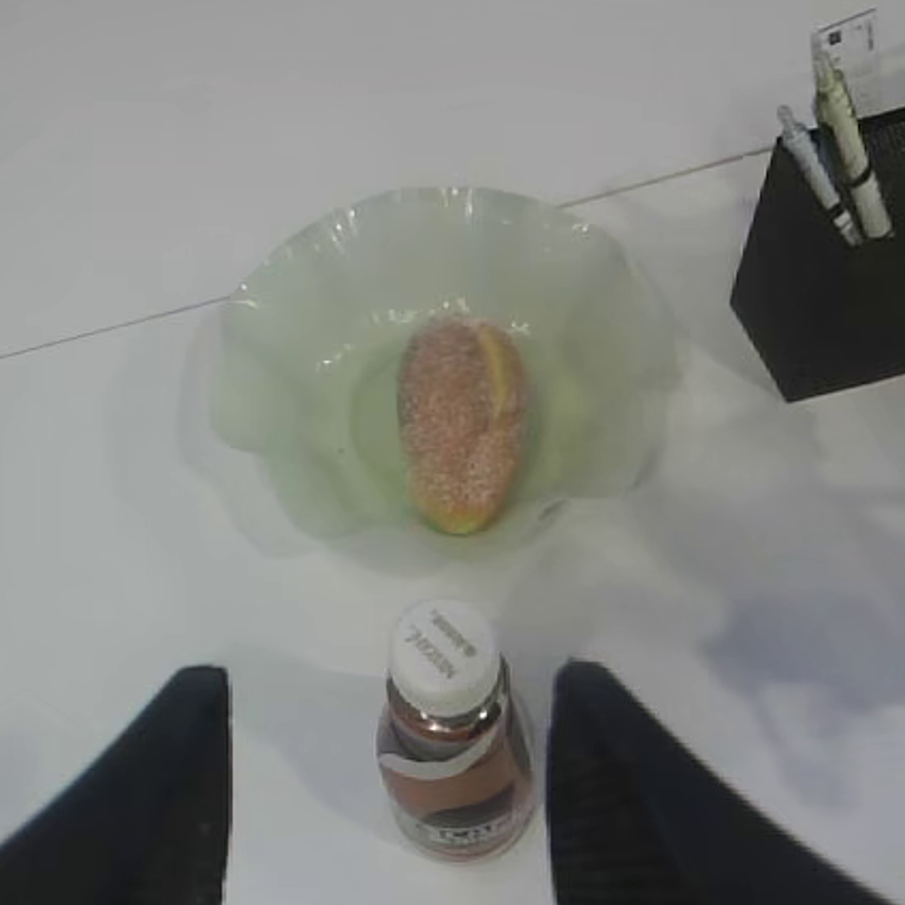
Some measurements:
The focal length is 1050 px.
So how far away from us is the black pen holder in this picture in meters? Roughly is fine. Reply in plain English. About 0.44 m.
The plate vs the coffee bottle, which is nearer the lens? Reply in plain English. The closer one is the coffee bottle.
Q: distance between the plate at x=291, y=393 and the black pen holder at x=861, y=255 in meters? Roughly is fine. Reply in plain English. Somewhere around 0.27 m.
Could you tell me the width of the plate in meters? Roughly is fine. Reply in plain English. Roughly 0.23 m.
